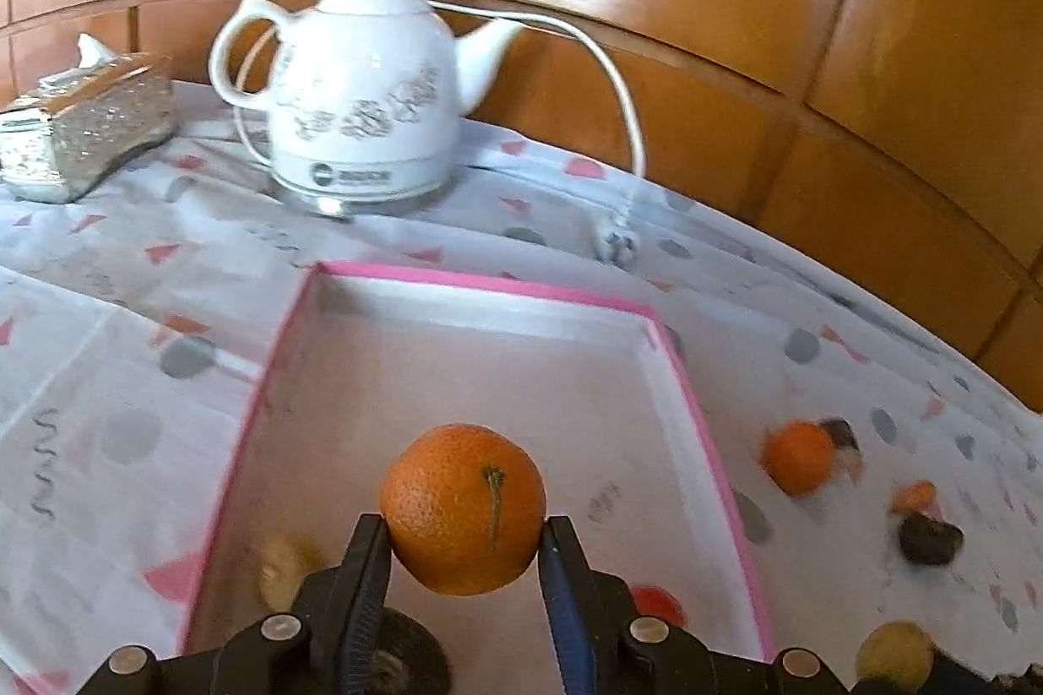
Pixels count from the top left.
Question: depth from camera for the orange at (463, 509)
Measure in centimeters. Number only.
Answer: 10.6

Question: How far should the jaws open to grab the orange at (463, 509) in centimeters? Number only.
Answer: 3.8

Question: Taking depth into account, what's the distance between the glittery tissue box at (83, 133) and the table at (45, 395) in centimeters? Number only.
Answer: 27.8

Question: I'd like the distance from the camera to the table at (45, 395). Measure in centimeters. Number only.
Answer: 20.1

Question: Checking: how far is the pink-rimmed tray at (698, 436) from my camera right now in centimeters? Number only.
Answer: 21.5

Question: What's the z-distance of the white ceramic electric kettle at (366, 100) from the camera in centimeters? Number only.
Answer: 29.3

